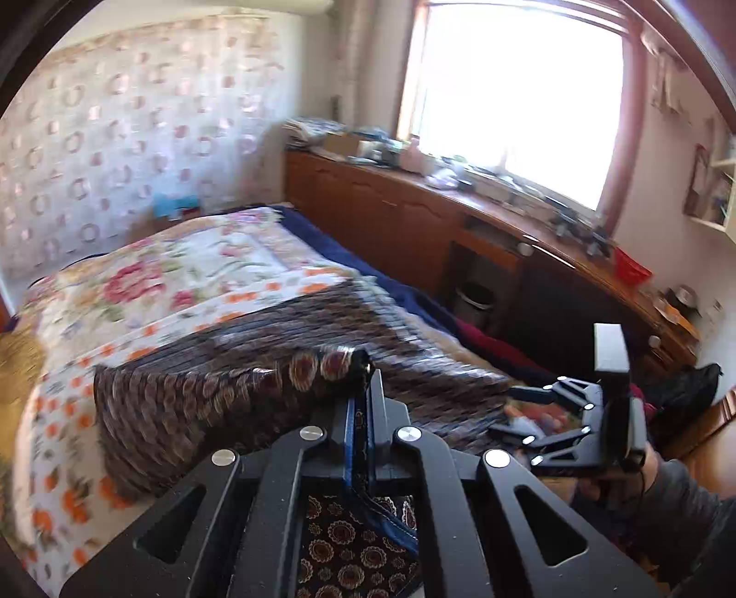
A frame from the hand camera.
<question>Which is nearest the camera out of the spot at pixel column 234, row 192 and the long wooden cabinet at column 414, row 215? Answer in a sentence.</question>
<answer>The spot at pixel column 234, row 192 and the long wooden cabinet at column 414, row 215 differ in depth, and the closer of them is the long wooden cabinet at column 414, row 215.</answer>
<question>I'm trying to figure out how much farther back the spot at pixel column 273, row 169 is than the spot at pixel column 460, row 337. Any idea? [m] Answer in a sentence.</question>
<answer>Seen from the camera, the spot at pixel column 273, row 169 lies further off than the spot at pixel column 460, row 337 by about 1.05 m.</answer>
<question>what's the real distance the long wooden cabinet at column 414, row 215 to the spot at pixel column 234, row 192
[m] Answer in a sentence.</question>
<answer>The straight-line distance between the long wooden cabinet at column 414, row 215 and the spot at pixel column 234, row 192 is 1.25 m.</answer>
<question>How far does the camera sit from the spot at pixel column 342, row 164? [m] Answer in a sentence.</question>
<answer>In camera coordinates, the spot at pixel column 342, row 164 has a depth of 1.49 m.</answer>
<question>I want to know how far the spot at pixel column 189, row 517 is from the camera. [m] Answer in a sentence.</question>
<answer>Measured from the camera, the spot at pixel column 189, row 517 is 0.05 m away.</answer>
